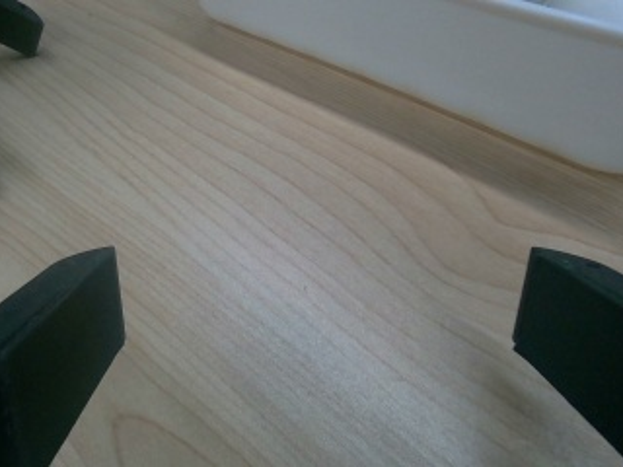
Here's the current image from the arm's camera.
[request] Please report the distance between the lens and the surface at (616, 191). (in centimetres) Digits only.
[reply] 14.1
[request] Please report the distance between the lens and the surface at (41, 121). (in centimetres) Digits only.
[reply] 18.7
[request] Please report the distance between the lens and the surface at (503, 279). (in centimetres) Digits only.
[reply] 12.7
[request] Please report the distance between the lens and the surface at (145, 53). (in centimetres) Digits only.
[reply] 20.9
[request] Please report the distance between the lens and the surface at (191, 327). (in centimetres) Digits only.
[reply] 12.5
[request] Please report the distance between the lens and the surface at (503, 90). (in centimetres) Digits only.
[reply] 13.5
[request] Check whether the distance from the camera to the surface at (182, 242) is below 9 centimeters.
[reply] No.
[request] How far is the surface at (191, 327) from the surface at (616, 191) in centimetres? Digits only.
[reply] 13.9
